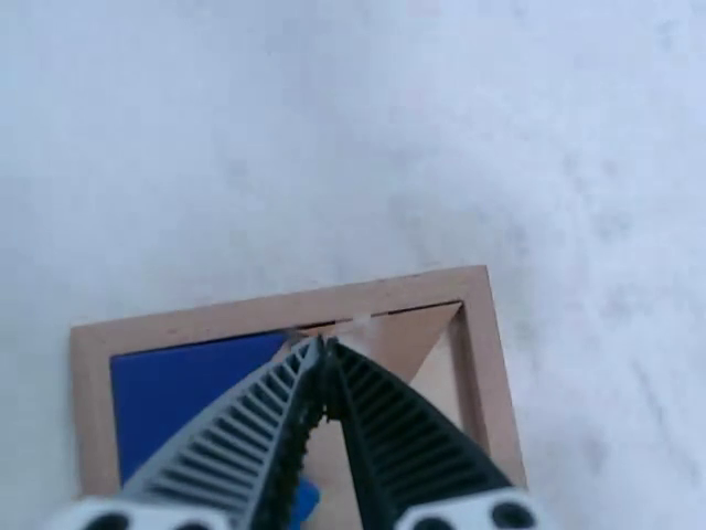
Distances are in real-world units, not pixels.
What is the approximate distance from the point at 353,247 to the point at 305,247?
0.53 inches

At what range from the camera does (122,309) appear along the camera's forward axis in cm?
13.2

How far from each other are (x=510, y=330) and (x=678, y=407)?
5.5cm

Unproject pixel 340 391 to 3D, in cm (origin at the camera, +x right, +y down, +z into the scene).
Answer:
(0.0, 2.9, 11.0)

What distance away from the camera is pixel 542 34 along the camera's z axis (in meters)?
0.148

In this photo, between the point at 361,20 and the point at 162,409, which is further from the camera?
the point at 361,20

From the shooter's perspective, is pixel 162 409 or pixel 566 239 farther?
pixel 566 239

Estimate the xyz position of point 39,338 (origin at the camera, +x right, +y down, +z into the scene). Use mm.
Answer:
(-78, 20, 130)

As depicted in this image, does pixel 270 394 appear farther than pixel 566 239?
No

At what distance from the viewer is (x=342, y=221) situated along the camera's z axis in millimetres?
139

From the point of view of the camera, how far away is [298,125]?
0.460ft

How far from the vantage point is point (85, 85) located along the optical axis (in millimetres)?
136

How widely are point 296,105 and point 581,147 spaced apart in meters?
0.083

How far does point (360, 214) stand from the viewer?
0.140 meters

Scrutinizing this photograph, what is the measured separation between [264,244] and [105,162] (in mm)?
47

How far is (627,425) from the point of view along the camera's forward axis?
0.469ft

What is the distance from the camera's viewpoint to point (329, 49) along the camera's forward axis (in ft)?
0.468
